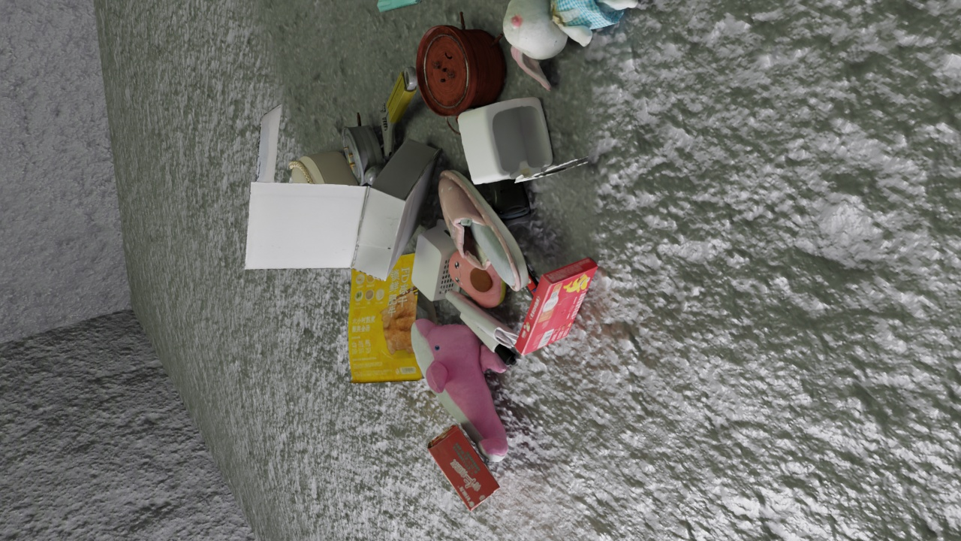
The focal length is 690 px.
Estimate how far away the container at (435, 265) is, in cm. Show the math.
Endpoints: (438, 220), (442, 299)
True size ≈ 13.2 cm
Apparent size = sqrt((442 - 438)^2 + (299 - 220)^2) = 79 px
Depth = focal length * true size / apparent size = 690 * 13.2 / 79 = 115.3 cm
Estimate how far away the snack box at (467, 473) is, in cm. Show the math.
Endpoints: (440, 434), (485, 499)
True size ≈ 12.9 cm
Apparent size = sqrt((485 - 440)^2 + (499 - 434)^2) = 79 px
Depth = focal length * true size / apparent size = 690 * 12.9 / 79 = 112.7 cm
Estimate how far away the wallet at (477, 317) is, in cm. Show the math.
Endpoints: (445, 298), (513, 346)
True size ≈ 12.8 cm
Apparent size = sqrt((513 - 445)^2 + (346 - 298)^2) = 83 px
Depth = focal length * true size / apparent size = 690 * 12.8 / 83 = 106.4 cm
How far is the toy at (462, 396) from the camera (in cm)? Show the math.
Endpoints: (411, 327), (508, 447)
True size ≈ 25.0 cm
Apparent size = sqrt((508 - 411)^2 + (447 - 327)^2) = 154 px
Depth = focal length * true size / apparent size = 690 * 25.0 / 154 = 112.0 cm
